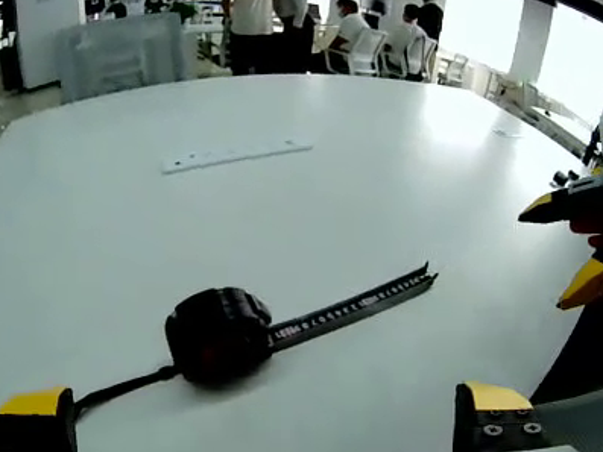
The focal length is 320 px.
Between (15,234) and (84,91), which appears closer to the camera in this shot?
(15,234)

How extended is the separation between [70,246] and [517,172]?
964 mm

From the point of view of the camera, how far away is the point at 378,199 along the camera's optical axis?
0.506m

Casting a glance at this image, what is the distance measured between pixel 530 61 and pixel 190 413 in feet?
16.217

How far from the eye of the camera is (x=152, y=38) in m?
0.939

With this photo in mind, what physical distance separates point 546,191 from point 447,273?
1.775ft

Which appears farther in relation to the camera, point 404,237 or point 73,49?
point 73,49

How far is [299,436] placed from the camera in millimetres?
228

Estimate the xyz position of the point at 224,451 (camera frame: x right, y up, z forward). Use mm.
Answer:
(-60, -183, 209)

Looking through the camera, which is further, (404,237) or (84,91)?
(84,91)

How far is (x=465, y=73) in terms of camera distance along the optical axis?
12.727 ft

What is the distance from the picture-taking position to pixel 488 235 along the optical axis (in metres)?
0.472

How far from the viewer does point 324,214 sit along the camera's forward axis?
45.8 cm

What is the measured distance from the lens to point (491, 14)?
3.352 meters

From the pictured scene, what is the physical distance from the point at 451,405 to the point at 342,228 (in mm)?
268

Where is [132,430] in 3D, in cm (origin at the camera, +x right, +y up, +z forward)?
(-14.1, -17.4, 20.6)

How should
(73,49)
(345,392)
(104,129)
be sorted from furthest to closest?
(73,49) → (104,129) → (345,392)

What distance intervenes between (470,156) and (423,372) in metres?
0.615

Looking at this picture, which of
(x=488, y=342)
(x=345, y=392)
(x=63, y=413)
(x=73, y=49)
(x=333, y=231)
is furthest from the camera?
(x=73, y=49)

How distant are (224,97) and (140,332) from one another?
2.306 ft

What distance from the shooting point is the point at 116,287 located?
1.038 feet

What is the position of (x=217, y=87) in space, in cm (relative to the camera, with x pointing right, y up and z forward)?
(-24.7, 42.3, 88.8)

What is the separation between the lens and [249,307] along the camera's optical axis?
240mm
